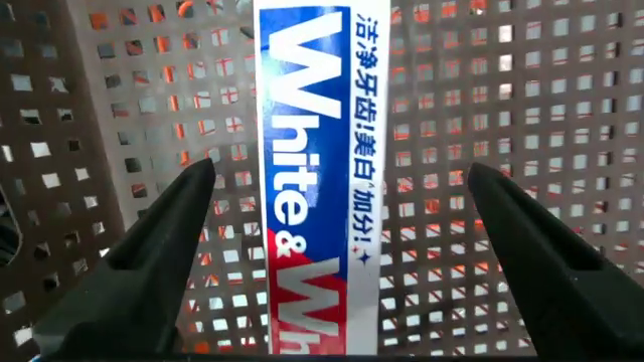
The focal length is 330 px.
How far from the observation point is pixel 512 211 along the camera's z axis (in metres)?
0.10

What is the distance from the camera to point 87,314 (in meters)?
0.06

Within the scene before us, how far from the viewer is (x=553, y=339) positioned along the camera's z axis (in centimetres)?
7.7

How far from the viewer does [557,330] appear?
0.08 meters

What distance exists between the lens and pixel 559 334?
7.6 centimetres

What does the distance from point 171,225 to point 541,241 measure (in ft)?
0.32

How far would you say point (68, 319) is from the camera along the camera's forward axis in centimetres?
6.2

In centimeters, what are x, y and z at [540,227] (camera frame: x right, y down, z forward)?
(6.1, 1.3, 9.2)

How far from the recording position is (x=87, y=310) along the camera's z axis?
0.210 ft

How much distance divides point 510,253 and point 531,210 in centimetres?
1.4

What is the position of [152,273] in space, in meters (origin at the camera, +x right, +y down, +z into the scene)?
(-0.039, 0.021, 0.075)

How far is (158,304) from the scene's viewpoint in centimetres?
7.8

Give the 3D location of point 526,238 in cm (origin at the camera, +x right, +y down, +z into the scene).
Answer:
(5.6, 1.6, 9.0)

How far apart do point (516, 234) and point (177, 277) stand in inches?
3.79

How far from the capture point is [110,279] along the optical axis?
2.81 inches
